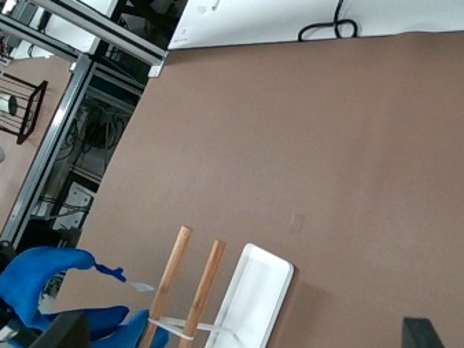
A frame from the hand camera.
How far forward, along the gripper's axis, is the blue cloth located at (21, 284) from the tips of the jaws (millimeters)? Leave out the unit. 272
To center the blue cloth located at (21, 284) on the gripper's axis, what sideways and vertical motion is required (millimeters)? 208 to the left; 98 down
